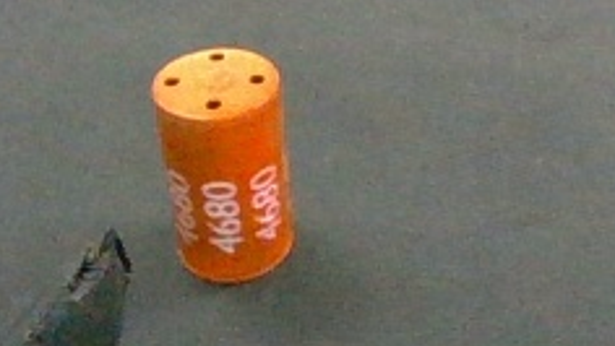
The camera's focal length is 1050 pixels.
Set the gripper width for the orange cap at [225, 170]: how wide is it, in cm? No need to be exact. 4 centimetres
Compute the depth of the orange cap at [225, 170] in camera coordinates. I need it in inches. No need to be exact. 15 inches
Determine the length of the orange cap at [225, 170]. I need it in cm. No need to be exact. 9 centimetres
